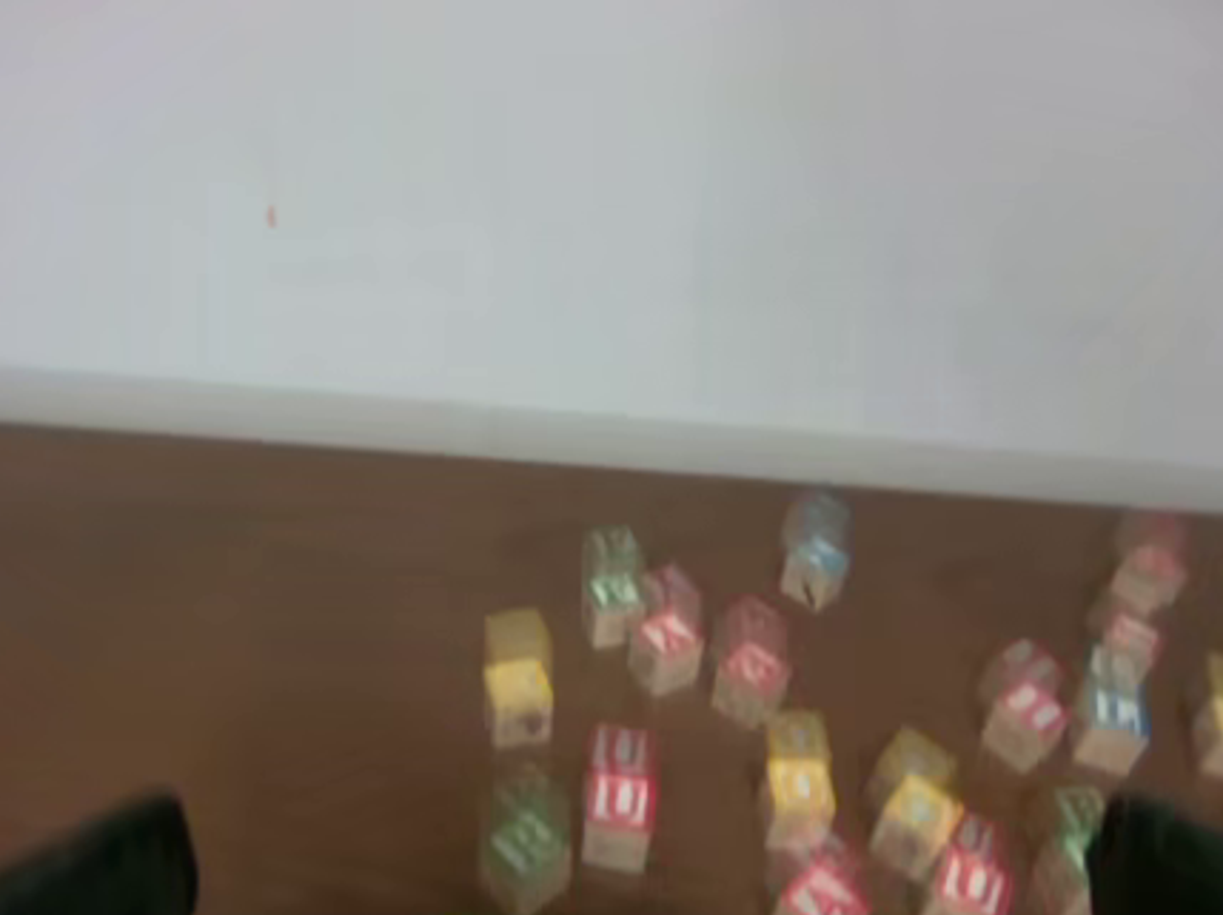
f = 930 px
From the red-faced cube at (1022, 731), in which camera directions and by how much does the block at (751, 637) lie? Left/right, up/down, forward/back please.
14.0 centimeters to the left, 4.7 centimeters up and 1.9 centimeters forward.

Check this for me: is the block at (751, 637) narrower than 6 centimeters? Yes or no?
Yes.

